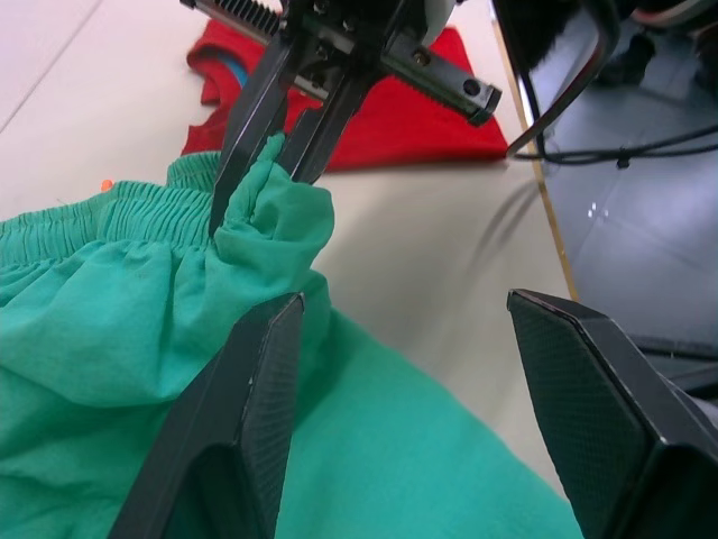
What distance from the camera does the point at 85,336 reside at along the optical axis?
0.372 ft

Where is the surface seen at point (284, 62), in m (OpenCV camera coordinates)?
(-0.028, -0.076, 0.162)

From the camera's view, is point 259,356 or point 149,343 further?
point 149,343

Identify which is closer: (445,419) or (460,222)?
(445,419)

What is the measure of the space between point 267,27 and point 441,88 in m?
0.076

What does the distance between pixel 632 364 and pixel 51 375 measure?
13.1 centimetres

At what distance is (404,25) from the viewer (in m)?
0.160

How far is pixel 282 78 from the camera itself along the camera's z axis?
16.3 centimetres

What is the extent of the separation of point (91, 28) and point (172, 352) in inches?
15.99

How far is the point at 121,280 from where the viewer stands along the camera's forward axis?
12.7 cm

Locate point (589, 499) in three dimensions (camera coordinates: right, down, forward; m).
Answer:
(0.036, 0.036, 0.068)

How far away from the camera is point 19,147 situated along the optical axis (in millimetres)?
295

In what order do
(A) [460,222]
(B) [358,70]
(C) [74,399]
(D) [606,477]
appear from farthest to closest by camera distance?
(A) [460,222] > (B) [358,70] > (C) [74,399] > (D) [606,477]

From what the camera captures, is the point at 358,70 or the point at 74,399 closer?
the point at 74,399

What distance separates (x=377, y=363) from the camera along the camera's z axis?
21.4 cm

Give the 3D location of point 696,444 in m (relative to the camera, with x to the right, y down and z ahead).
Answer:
(0.041, 0.021, 0.053)

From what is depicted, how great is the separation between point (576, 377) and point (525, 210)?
23.4 centimetres

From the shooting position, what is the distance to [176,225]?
0.470 ft

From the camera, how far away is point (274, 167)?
13.2 centimetres

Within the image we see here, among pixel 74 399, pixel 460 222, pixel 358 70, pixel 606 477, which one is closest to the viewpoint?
pixel 606 477

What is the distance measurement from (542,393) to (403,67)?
12.2cm

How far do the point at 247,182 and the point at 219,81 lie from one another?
25.4 cm

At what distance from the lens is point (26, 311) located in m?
0.125
